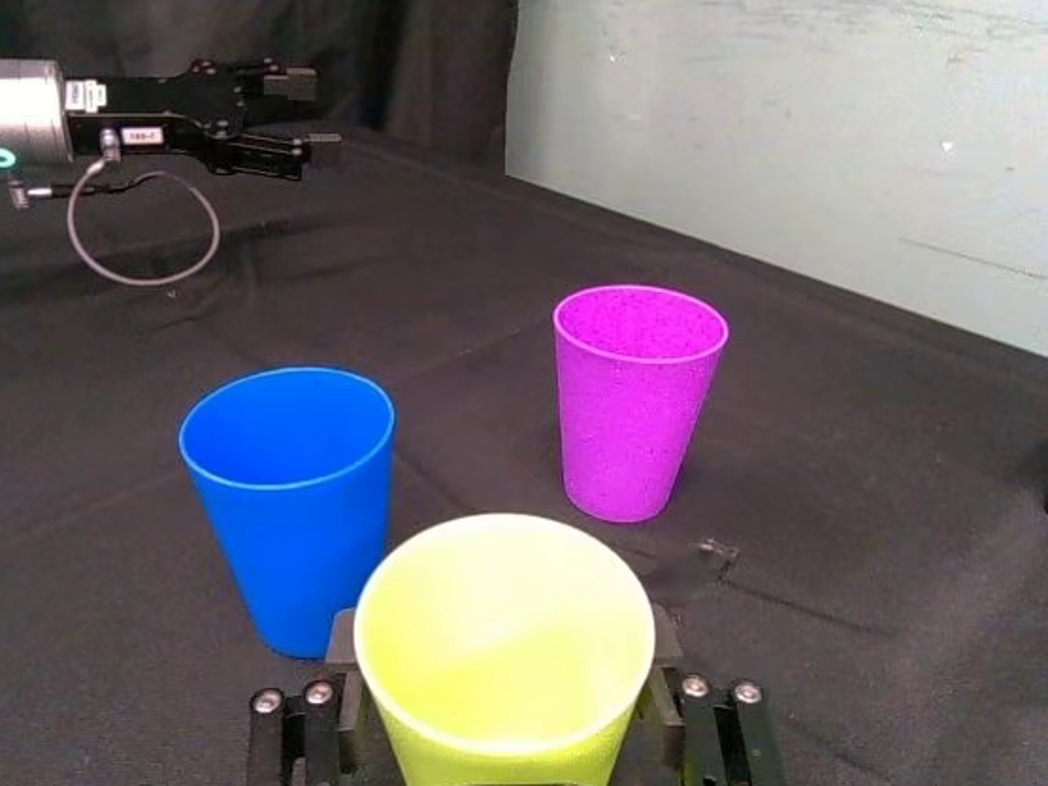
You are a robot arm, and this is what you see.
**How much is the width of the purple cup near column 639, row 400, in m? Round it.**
0.05 meters

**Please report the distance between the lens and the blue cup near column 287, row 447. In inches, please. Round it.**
10 inches

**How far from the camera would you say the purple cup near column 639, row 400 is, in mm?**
259 millimeters

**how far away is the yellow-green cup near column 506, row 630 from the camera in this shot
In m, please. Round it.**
0.18 meters

